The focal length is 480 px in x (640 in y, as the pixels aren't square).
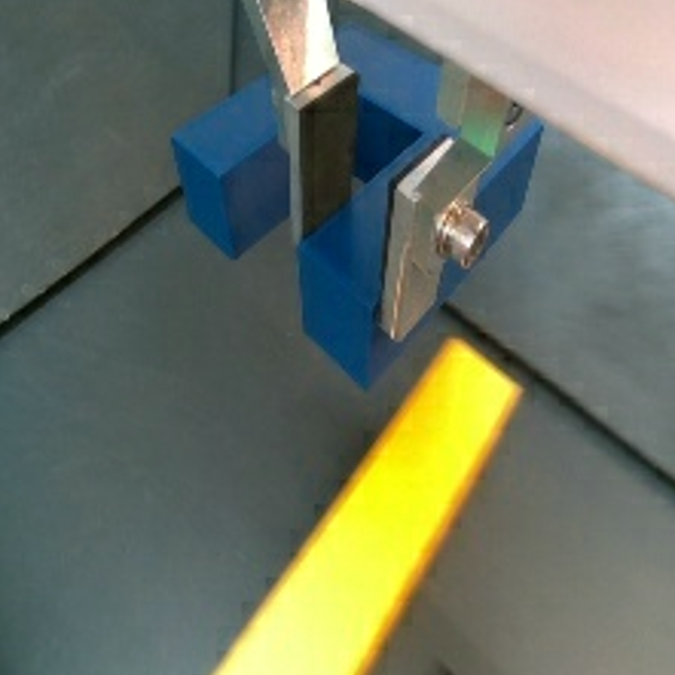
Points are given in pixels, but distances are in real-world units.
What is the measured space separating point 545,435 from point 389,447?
0.106 meters

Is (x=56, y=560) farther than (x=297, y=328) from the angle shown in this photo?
No

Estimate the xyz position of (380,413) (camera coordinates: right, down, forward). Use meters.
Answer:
(0.024, 0.032, 0.267)

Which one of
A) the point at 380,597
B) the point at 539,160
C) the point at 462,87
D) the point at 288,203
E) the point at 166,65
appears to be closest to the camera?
the point at 462,87

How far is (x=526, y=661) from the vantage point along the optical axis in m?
0.208

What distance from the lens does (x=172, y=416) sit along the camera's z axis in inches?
10.20

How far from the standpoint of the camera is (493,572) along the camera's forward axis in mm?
227

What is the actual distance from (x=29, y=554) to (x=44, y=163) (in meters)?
0.175

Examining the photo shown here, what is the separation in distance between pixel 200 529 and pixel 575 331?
21.7cm

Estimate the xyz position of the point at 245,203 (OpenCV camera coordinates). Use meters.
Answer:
(-0.037, -0.041, 0.194)

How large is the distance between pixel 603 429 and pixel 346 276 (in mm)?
196

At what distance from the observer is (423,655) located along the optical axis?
8.16 inches

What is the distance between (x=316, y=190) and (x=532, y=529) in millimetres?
171

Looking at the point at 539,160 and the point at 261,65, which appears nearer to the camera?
the point at 539,160

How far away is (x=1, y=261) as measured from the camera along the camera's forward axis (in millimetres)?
275

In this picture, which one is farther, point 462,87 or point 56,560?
point 56,560

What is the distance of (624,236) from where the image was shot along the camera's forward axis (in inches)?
10.25

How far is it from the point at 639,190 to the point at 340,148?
0.622 feet

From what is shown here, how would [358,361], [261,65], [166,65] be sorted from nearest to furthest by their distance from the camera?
[358,361] < [166,65] < [261,65]

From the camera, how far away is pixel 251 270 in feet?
1.039

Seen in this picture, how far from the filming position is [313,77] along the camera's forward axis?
0.143 metres

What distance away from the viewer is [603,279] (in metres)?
0.264

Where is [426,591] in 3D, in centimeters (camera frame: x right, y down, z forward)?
(4.2, 8.9, 22.1)
